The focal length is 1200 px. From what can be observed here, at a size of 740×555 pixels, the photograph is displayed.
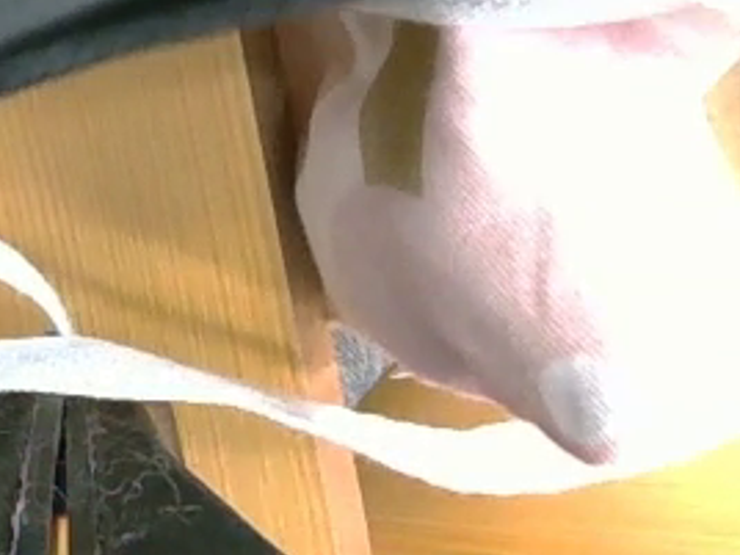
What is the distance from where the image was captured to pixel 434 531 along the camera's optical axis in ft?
0.58

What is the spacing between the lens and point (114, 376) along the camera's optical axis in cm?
12.9

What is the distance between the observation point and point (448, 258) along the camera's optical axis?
125 mm

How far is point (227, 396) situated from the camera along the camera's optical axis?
13.3 centimetres

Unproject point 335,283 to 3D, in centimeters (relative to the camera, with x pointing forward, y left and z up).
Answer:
(13.5, 0.4, -0.1)

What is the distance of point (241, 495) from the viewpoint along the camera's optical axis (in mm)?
141

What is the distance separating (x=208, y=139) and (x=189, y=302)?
19 millimetres

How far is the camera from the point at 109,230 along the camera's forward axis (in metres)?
0.14

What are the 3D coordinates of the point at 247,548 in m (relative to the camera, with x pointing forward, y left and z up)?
(0.086, 0.009, -0.019)

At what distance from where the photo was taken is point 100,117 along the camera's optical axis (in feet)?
0.43

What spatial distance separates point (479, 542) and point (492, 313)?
61 millimetres

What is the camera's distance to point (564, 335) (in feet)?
0.41

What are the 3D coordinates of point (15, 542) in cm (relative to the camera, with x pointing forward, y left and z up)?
(8.0, 2.4, -1.9)

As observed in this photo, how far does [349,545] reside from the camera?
0.477ft
